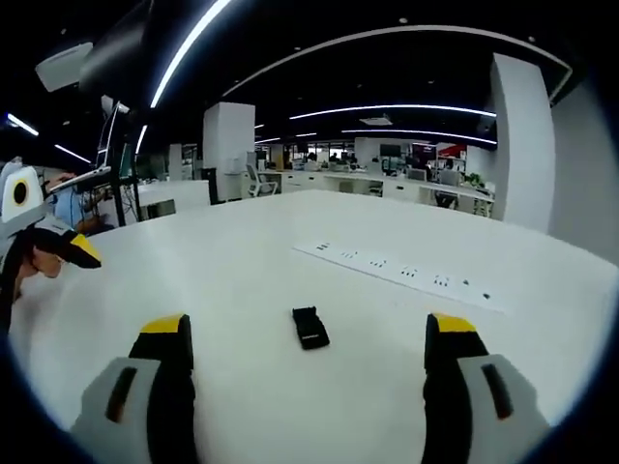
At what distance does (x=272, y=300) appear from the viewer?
0.586 ft

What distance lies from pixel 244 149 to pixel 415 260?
4.95 meters

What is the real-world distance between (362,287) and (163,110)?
19.165 feet

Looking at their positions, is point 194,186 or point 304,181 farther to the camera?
point 304,181

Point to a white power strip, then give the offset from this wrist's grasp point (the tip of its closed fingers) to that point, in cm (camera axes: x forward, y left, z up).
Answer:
(401, 274), offset (8.9, -9.7, 0.5)

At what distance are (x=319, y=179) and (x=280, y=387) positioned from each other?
268.0 cm

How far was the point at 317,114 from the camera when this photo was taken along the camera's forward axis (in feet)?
15.56

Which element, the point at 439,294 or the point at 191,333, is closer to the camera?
the point at 191,333

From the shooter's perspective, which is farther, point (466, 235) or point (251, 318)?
point (466, 235)

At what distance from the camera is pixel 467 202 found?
296.3 centimetres

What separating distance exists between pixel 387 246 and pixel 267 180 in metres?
3.31

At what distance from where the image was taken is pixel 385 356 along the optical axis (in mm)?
113

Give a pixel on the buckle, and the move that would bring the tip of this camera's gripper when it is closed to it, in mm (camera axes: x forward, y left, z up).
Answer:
[310, 327], offset (11, 10, -16)

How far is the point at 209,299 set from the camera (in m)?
0.17

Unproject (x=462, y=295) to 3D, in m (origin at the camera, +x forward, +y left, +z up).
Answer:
(0.162, -0.163, -0.068)

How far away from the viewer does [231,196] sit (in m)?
4.44

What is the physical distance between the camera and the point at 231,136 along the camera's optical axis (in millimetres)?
4154

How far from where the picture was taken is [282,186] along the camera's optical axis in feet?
10.02

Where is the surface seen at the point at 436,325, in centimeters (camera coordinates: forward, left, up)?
(8.0, -6.4, -4.8)
